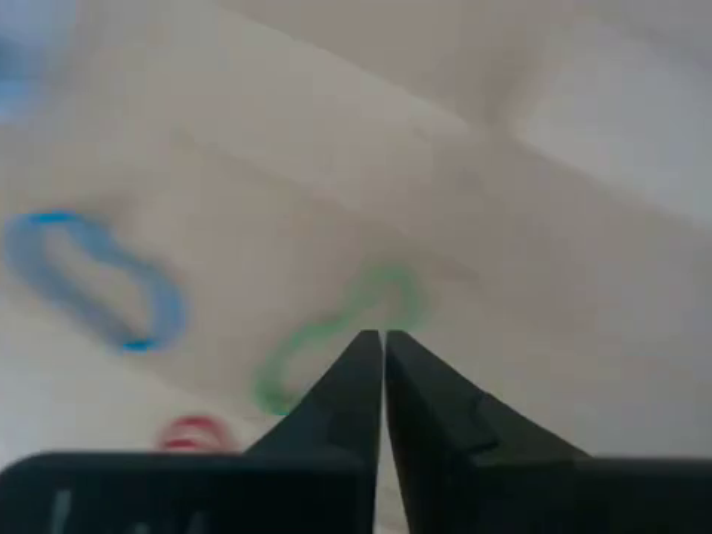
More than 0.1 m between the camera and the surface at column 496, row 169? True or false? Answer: True.
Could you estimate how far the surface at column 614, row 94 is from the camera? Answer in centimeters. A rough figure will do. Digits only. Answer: 16
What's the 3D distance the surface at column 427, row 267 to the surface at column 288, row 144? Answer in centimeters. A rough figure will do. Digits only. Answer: 7
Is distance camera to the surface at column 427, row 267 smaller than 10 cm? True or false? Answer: False.
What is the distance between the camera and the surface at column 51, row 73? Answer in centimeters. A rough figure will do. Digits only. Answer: 17
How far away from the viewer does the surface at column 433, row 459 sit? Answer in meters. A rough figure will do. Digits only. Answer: 0.07
